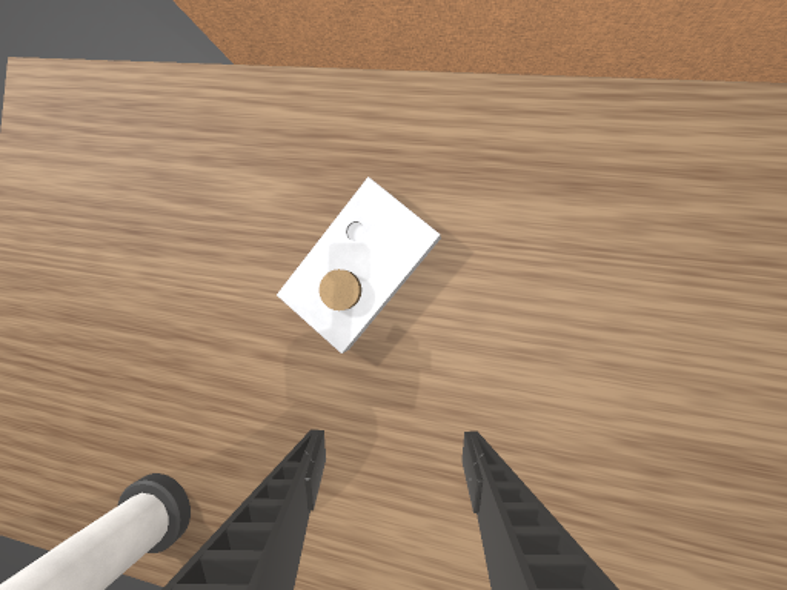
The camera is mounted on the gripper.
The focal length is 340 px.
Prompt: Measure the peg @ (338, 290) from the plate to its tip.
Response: 1.2 cm

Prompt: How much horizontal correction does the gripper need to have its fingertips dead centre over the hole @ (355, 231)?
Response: 14.1 cm

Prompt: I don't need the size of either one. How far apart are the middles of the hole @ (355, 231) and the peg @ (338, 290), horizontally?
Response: 6.4 cm

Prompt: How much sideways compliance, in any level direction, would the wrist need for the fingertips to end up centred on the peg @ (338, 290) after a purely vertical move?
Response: 11.0 cm

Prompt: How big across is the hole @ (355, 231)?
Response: 2.1 cm

